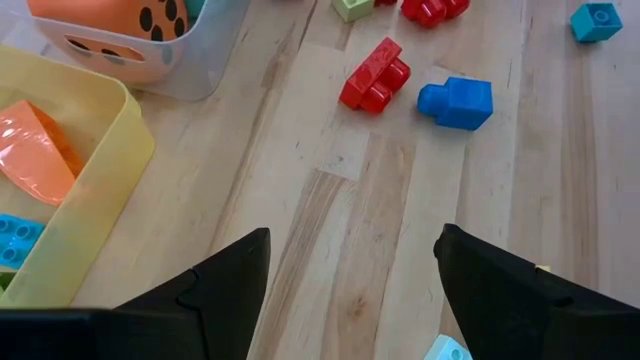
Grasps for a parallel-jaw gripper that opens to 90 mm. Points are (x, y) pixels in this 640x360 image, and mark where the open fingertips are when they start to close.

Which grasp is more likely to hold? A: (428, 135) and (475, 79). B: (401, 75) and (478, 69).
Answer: A

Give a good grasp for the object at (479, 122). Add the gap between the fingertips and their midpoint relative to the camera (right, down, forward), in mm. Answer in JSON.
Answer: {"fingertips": [[438, 73], [456, 148]], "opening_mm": 79, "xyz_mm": [114, -68, 297]}

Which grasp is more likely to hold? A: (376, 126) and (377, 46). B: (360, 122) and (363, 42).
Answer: A

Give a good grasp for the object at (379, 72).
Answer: [[351, 69], [402, 105]]

